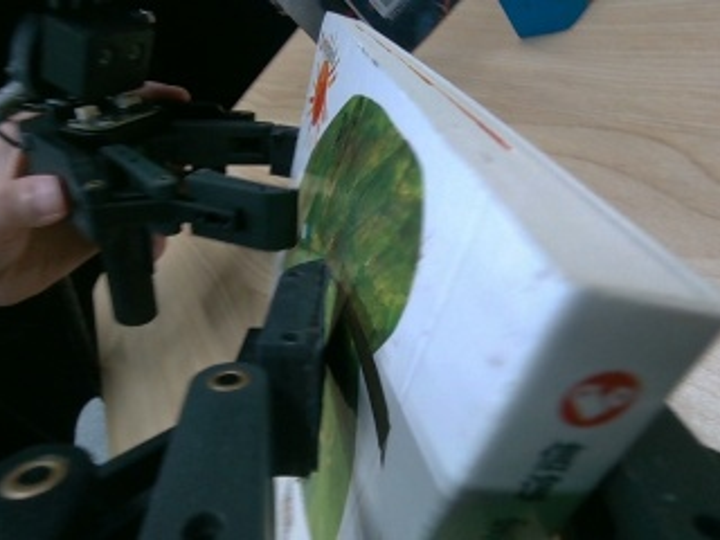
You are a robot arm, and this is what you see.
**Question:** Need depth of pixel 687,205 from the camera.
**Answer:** 13.8 centimetres.

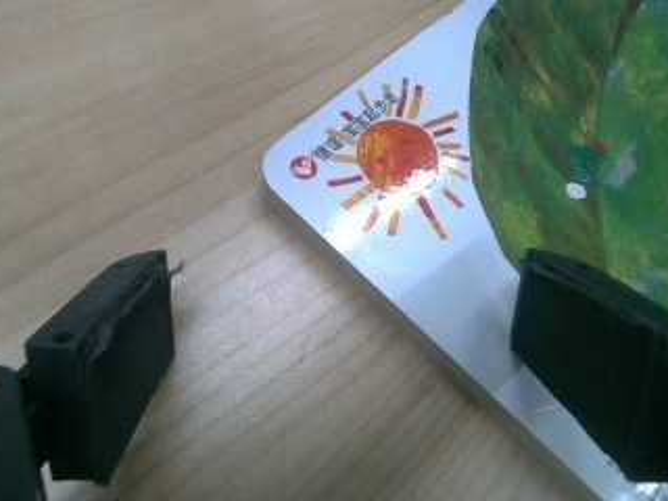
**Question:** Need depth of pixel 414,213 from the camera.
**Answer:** 11.6 centimetres.

